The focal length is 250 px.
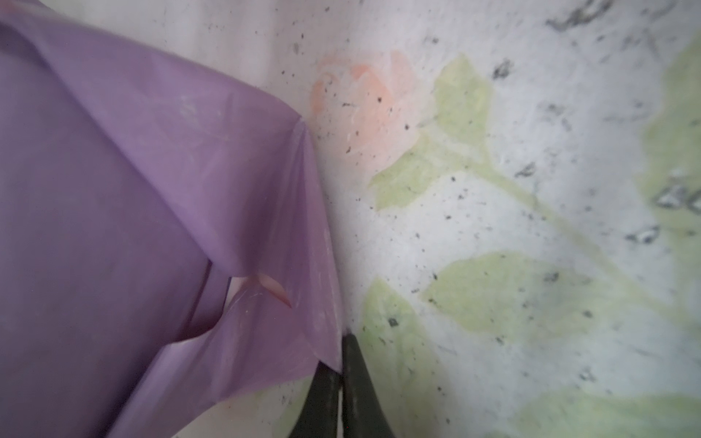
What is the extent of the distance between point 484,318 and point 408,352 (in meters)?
0.029

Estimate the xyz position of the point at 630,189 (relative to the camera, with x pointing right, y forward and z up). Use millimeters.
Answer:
(76, 65, 5)

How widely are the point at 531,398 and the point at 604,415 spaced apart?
0.054ft

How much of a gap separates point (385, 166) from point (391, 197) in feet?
0.036

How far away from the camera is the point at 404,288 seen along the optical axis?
0.090m

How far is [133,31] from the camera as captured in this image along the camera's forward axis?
0.157 metres

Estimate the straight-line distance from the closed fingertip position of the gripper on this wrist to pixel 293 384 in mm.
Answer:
34

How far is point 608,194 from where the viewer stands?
2.61 inches

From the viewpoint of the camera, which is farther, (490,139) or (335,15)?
(335,15)

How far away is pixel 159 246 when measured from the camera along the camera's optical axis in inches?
2.86

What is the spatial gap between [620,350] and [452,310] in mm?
42

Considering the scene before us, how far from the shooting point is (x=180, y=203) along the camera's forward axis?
6.8 cm

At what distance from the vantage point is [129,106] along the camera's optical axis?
6.0 centimetres

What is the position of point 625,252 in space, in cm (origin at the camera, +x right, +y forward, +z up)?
(7.5, 6.5, -1.0)

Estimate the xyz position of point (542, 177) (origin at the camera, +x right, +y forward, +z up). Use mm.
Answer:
(59, 72, 9)

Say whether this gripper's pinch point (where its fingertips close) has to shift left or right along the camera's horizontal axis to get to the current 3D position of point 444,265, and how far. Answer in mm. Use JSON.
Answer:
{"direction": "right", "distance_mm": 36}

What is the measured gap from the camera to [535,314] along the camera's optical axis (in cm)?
7.4

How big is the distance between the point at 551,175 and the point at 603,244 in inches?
0.84

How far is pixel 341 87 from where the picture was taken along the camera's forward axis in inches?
3.85

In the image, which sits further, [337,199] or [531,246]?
[337,199]

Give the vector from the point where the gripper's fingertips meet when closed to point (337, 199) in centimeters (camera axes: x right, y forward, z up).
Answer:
(-0.1, 0.6, 5.5)

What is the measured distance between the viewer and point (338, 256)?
10.0 cm

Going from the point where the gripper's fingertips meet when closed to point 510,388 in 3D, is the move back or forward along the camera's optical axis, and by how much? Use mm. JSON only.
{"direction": "back", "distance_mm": 17}

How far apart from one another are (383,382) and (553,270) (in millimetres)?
68

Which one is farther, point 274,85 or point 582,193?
point 274,85
